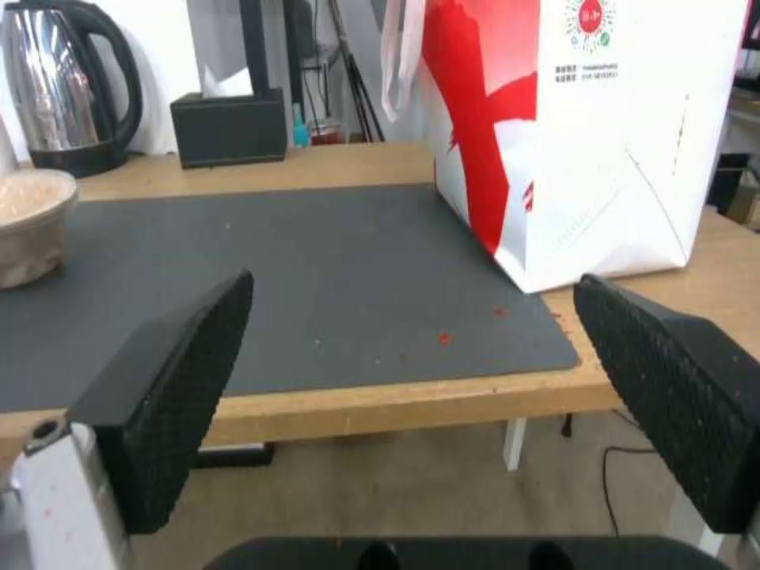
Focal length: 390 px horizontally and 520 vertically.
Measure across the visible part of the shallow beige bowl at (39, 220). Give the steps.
True size: about 12.5 cm
Edge pixels: (39, 169), (39, 278)
Size in the image = 278 - 169 = 109 px
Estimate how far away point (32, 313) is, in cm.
37.2
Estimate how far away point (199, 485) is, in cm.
120.5
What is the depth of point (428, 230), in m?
0.513
